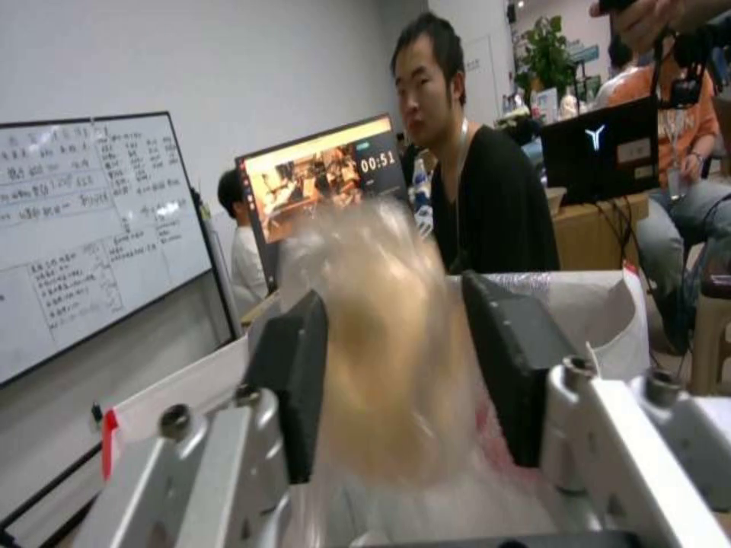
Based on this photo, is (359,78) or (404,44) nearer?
(404,44)

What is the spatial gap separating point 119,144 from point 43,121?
0.379 m

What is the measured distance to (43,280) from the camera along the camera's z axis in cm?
185.0

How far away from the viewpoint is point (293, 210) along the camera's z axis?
1.317 metres

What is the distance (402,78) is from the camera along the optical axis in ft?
3.310

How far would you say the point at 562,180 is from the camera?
1408mm

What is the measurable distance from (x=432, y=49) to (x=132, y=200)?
2101mm

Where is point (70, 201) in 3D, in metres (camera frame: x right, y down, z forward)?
(-1.609, -0.311, 1.997)

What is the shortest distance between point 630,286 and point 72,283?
2452 mm

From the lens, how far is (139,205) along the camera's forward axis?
2.324 meters

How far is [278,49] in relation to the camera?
3.777m

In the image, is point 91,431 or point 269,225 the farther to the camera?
point 91,431

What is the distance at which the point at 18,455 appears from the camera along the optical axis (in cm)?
188.8

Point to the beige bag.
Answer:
(380, 366)

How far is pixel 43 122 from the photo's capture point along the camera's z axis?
6.312 feet

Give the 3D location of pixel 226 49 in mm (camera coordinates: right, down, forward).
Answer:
(-1204, -1490, 3198)

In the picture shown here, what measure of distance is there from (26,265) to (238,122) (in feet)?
5.980

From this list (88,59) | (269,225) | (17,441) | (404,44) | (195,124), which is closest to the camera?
(404,44)
